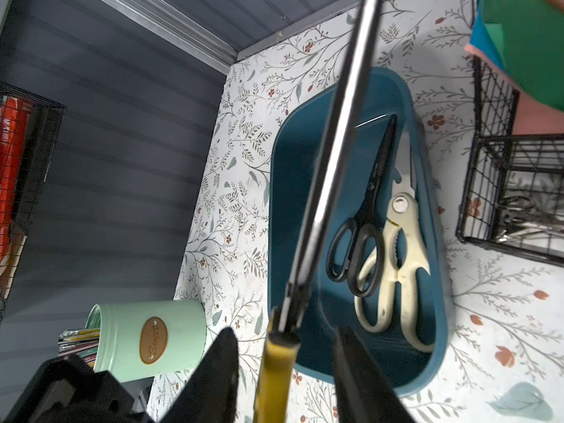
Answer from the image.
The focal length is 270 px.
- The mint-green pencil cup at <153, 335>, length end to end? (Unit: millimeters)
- approx. 149 mm
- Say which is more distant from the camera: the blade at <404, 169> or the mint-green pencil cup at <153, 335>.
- the mint-green pencil cup
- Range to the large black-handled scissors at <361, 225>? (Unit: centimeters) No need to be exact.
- approx. 28 cm
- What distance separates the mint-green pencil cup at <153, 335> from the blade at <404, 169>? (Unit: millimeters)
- approx. 405 mm
